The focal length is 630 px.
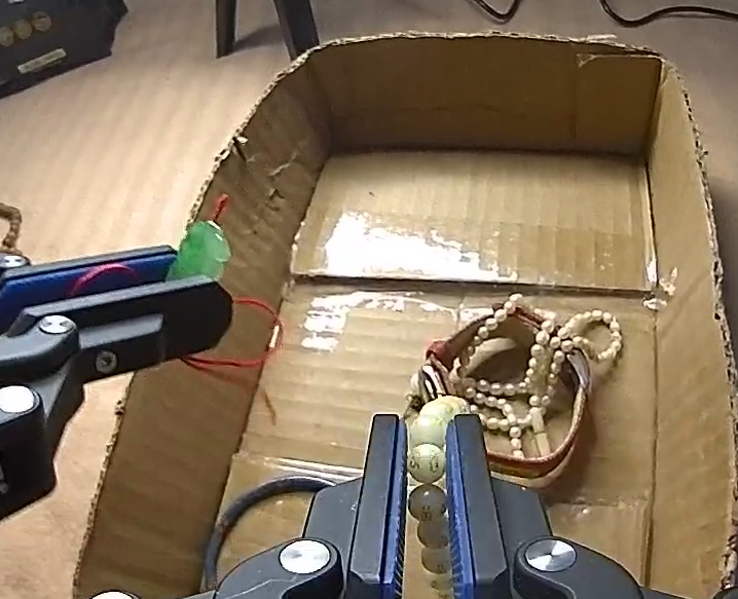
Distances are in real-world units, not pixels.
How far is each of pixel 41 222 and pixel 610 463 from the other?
0.338m

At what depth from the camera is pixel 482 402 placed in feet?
0.714

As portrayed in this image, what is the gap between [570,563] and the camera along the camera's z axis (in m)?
0.077

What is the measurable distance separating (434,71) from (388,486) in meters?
0.212

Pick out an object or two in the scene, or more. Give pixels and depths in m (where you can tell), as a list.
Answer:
- watch [521,359]: 0.223 m
- cream bead bracelet [434,461]
- box [687,165]: 0.199 m

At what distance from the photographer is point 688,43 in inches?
12.28

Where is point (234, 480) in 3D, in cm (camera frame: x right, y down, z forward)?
(-5.1, 6.8, 22.9)

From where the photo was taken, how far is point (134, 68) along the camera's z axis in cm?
42.2

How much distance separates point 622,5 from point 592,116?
144 mm

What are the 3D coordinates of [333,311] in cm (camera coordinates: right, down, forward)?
(-1.5, 0.5, 26.1)

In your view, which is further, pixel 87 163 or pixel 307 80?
pixel 87 163

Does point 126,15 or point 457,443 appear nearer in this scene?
point 457,443

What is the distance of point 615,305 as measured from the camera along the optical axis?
0.764 feet

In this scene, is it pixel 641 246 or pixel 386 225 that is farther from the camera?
pixel 386 225

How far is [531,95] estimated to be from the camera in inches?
10.23

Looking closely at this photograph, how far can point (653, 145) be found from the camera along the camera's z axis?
0.248 metres

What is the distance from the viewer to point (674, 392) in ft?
0.624

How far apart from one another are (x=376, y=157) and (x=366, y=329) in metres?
0.093
